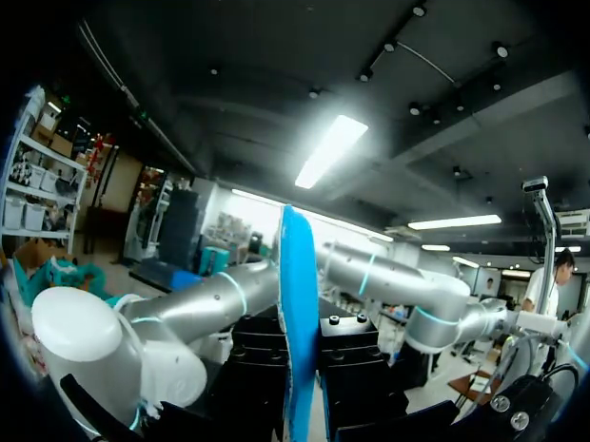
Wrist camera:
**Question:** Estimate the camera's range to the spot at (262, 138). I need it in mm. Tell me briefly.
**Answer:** The camera is separated from the spot at (262, 138) by 4122mm.

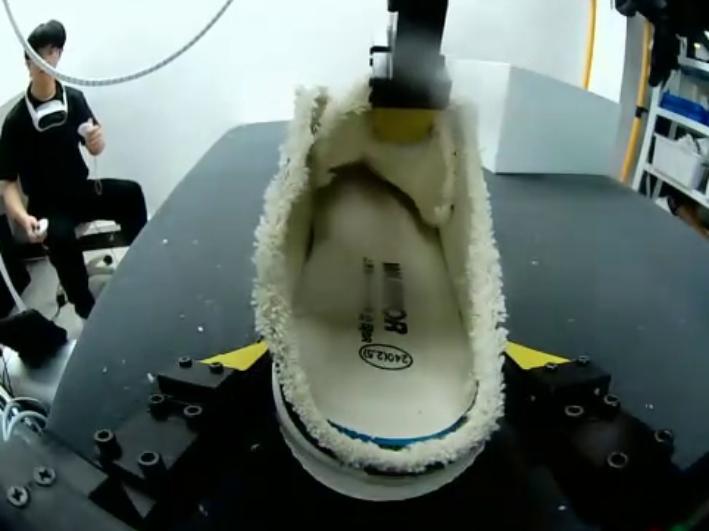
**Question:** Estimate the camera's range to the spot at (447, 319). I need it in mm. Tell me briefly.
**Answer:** The camera is separated from the spot at (447, 319) by 114mm.

